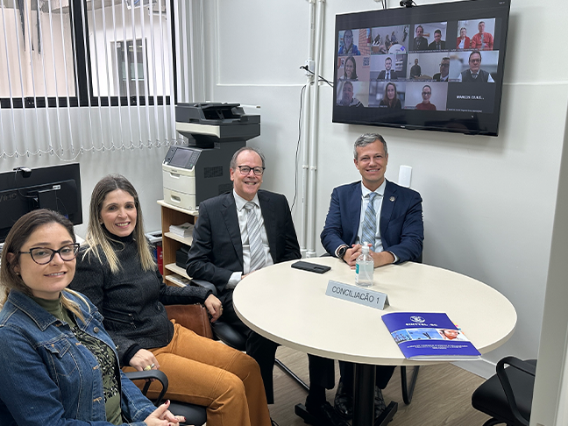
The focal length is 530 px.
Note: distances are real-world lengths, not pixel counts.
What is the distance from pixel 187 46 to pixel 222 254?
254 centimetres

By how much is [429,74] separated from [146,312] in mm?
2042

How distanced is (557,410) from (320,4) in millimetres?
3204

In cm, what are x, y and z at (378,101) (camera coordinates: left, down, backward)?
(-59, -70, -333)

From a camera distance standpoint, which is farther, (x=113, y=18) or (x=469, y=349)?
(x=113, y=18)

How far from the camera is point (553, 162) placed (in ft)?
8.76

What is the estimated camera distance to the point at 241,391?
192 cm

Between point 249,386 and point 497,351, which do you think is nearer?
point 249,386

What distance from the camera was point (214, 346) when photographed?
2165 mm

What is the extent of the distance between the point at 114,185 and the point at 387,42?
1.94 metres

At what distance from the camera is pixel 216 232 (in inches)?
109

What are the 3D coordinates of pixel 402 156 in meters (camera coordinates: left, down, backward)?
(-0.74, -0.35, -3.32)

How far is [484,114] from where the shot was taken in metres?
2.82

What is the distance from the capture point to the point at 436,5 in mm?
2942

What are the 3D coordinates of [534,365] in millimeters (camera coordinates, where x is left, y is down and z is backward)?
(-957, 582, -2056)

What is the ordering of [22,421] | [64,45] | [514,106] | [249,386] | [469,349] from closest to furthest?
[22,421]
[469,349]
[249,386]
[514,106]
[64,45]

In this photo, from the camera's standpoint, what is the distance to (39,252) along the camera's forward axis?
1454 millimetres

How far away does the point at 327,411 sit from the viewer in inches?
99.9

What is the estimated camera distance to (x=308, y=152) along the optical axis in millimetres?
3943

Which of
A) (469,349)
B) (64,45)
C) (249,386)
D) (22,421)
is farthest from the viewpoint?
(64,45)

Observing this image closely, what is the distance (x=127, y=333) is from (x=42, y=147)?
248 cm

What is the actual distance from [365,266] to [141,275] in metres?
0.94

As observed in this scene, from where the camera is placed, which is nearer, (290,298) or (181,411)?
(181,411)
